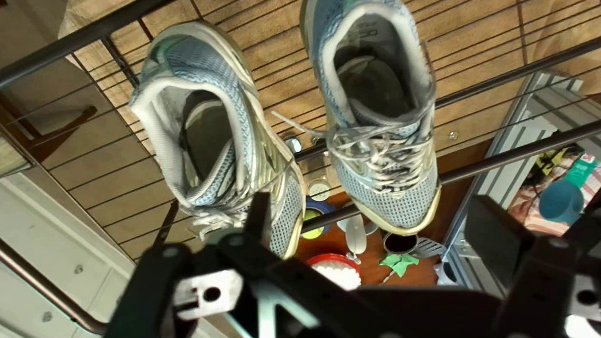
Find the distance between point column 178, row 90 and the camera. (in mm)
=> 308 millimeters
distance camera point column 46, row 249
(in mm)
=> 1625 millimeters
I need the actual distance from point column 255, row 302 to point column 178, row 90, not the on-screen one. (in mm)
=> 249 millimeters
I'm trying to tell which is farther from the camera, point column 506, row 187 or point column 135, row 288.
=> point column 506, row 187
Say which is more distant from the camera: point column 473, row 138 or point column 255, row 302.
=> point column 473, row 138
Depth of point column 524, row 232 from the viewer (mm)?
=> 127 millimeters
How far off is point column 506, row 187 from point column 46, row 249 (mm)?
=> 1816 millimeters
